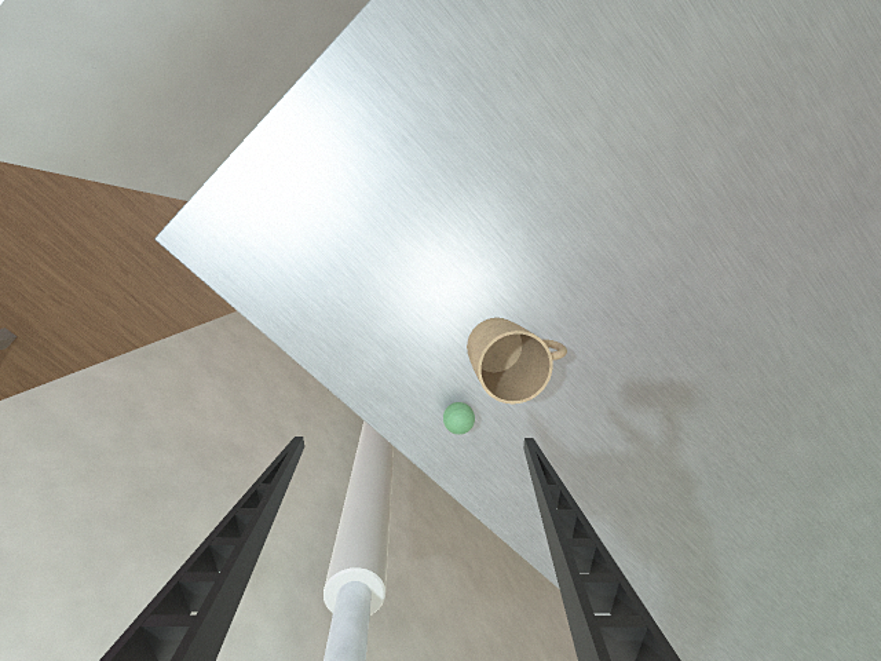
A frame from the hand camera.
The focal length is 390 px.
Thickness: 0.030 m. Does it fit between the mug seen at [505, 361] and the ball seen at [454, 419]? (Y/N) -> Y
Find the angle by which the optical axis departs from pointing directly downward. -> About 13°
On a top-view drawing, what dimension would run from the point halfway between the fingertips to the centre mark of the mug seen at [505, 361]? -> About 0.132 m
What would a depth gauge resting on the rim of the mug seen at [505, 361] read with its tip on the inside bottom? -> About 0.096 m
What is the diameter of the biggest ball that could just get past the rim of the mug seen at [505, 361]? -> About 0.078 m
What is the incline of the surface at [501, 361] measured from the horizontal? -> About 1°
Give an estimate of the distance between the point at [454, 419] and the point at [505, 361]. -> About 0.105 m
